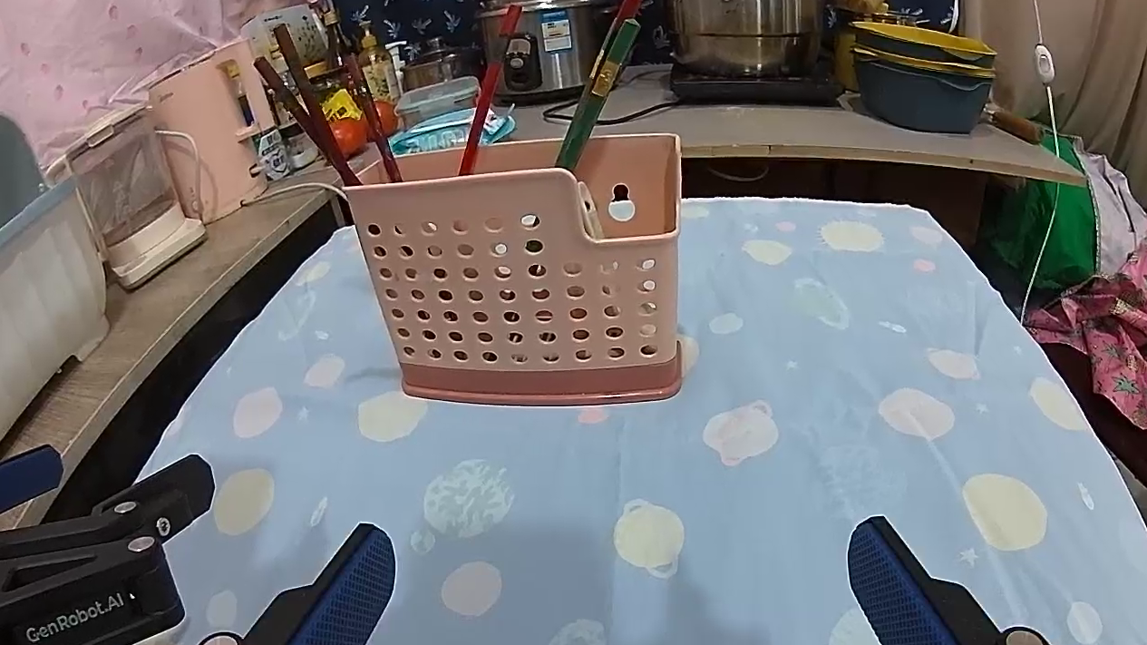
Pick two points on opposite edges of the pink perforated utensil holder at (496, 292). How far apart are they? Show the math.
True size ≈ 15.9 cm
Edges: (512, 142), (525, 404)
Apparent size = √((525 - 512)² + (404 - 142)²) = 262 px
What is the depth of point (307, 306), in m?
0.461
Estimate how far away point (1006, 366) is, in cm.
32.9
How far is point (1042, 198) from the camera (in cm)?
70.7
